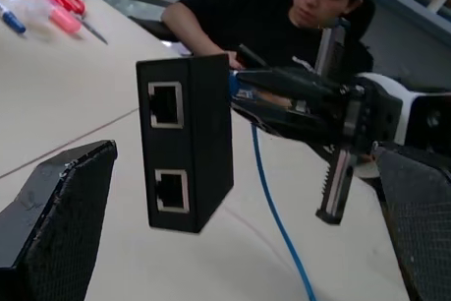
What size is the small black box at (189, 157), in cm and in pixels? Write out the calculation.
Actual size ≈ 5.6 cm
Edge pixels: (181, 58), (195, 232)
Size in pixels = √((195 − 181)² + (232 − 58)²) = 175 px
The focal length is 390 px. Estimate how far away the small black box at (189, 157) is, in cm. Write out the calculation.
Depth = focal length × actual size ÷ size in pixels = 390 × 5.6 ÷ 175 = 12.5 cm
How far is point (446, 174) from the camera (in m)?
0.074
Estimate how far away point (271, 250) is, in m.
0.363
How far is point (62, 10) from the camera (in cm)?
50.8
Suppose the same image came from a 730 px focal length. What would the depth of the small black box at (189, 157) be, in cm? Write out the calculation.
Depth = focal length × actual size ÷ size in pixels = 730 × 5.6 ÷ 175 = 23.4 cm
